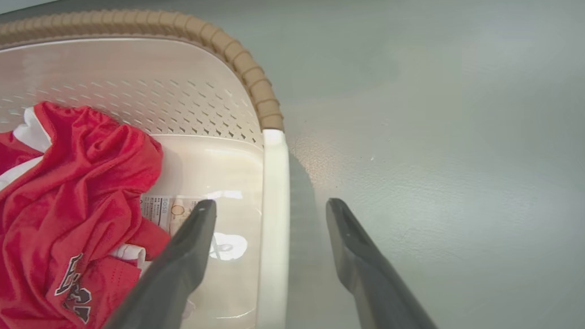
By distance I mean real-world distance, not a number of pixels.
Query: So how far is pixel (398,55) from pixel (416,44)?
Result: The real-world distance between pixel (398,55) and pixel (416,44) is approximately 1.9 cm.
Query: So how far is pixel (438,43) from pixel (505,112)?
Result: The real-world distance between pixel (438,43) and pixel (505,112) is approximately 8.7 cm.
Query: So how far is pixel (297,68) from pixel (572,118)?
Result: The real-world distance between pixel (297,68) and pixel (572,118) is approximately 24.8 cm.
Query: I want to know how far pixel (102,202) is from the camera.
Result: The camera is separated from pixel (102,202) by 19.3 cm.
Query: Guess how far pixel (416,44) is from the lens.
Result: The camera sees pixel (416,44) at a depth of 28.2 cm.
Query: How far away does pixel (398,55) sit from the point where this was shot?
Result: The image puts pixel (398,55) at a depth of 28.3 cm.
